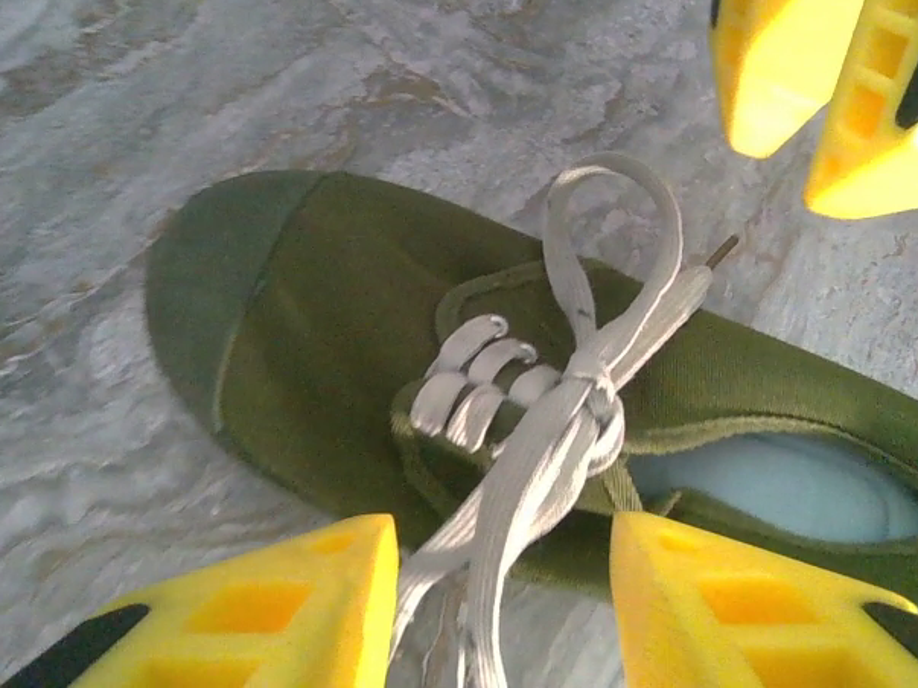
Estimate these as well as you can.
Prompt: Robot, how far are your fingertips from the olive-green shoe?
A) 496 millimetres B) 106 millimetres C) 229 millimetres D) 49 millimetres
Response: B

